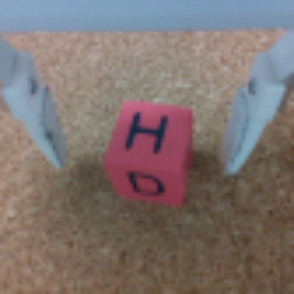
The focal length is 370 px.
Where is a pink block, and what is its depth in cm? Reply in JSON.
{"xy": [148, 155], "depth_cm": 15.8}
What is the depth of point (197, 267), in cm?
17.1
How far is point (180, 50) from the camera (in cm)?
25.1
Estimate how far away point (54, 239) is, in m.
0.186
